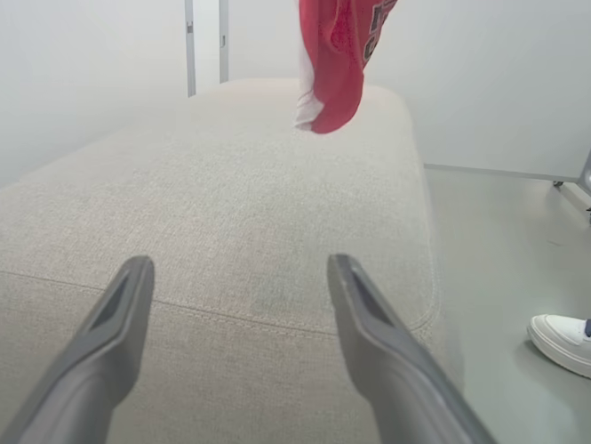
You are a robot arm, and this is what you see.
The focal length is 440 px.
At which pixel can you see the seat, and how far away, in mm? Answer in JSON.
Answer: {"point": [247, 206], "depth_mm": 424}
